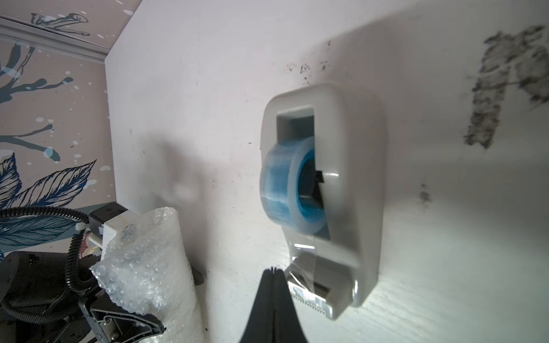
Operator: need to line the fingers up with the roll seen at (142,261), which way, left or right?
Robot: Left
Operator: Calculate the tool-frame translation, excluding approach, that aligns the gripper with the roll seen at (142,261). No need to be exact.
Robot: 13 centimetres left / 7 centimetres down
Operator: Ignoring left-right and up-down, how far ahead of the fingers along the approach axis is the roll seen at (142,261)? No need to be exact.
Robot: Roughly 7 centimetres
